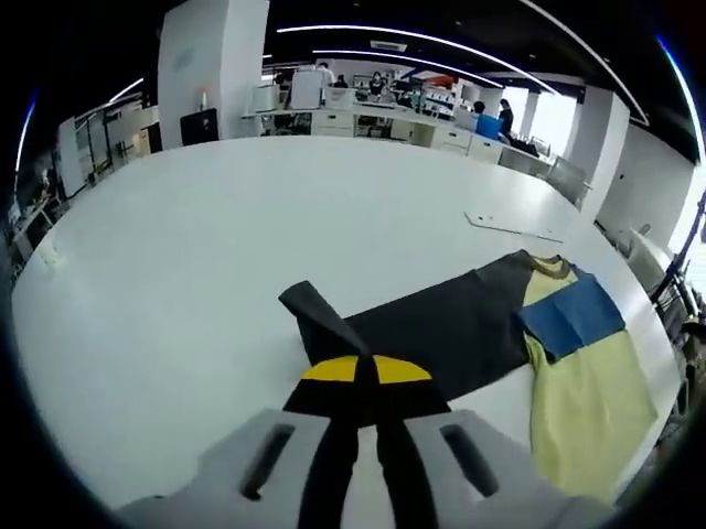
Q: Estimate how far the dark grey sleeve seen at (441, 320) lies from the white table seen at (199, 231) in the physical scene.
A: Approx. 14.6 in
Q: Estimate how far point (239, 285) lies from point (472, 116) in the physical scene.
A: Approx. 113.6 in
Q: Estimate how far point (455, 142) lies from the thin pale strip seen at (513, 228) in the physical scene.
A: Approx. 77.6 in
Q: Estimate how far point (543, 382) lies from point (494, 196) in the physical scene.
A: Approx. 20.0 in
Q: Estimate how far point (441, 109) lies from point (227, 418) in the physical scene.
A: Approx. 237.5 in
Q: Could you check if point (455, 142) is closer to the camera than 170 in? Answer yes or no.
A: Yes
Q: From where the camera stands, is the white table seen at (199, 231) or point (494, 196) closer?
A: The white table seen at (199, 231)
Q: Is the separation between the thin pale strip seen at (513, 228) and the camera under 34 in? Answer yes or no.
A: Yes
